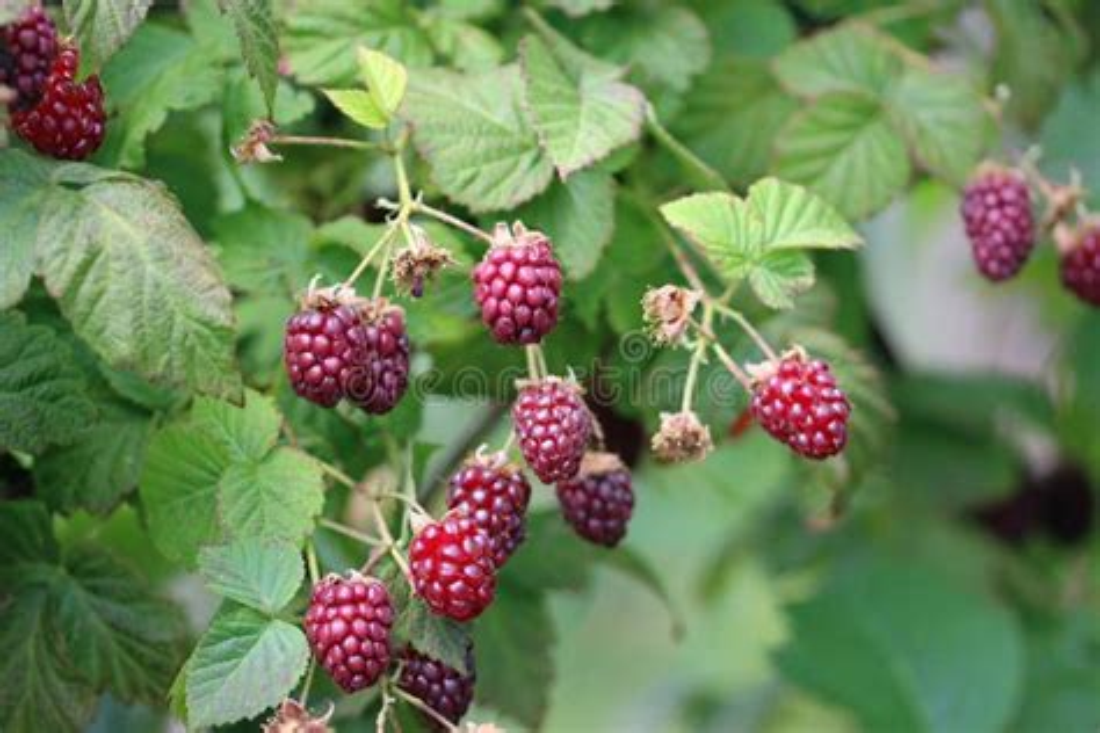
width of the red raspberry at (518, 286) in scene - 0.8in
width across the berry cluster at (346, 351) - 1.2in
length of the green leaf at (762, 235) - 1.9in
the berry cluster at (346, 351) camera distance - 26.1in
